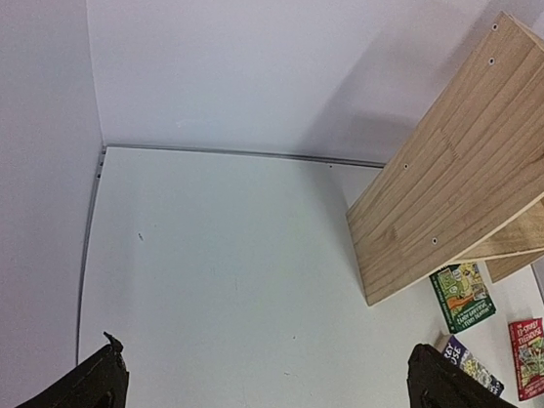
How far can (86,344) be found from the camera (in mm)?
417

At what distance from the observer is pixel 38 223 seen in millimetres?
314

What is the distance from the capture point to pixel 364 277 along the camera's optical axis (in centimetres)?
59.7

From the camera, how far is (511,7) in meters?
0.438

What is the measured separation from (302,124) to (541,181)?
47.6 centimetres

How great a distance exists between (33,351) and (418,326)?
62.9 centimetres

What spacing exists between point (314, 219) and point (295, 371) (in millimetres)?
292

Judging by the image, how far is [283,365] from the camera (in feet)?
1.587

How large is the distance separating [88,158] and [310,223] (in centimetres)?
42.9

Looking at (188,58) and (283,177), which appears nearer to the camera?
(188,58)

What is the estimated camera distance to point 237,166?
2.195 feet

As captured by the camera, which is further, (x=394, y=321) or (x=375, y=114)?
(x=375, y=114)

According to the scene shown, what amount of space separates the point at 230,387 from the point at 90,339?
0.730 feet

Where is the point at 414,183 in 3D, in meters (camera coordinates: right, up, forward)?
(0.215, 0.030, 0.471)

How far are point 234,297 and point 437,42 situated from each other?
1.899 ft

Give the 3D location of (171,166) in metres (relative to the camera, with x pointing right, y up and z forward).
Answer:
(-0.195, 0.073, 0.625)

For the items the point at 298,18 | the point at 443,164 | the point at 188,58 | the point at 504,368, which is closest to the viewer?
the point at 443,164

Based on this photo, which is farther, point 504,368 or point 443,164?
point 504,368

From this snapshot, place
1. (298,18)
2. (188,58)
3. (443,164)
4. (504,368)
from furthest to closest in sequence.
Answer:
(504,368), (188,58), (298,18), (443,164)

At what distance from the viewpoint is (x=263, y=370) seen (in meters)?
0.472

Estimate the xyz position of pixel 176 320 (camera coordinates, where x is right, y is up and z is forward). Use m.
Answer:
(-0.147, -0.180, 0.479)

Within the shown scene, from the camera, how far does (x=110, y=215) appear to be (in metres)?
0.538

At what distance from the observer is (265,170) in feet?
2.239
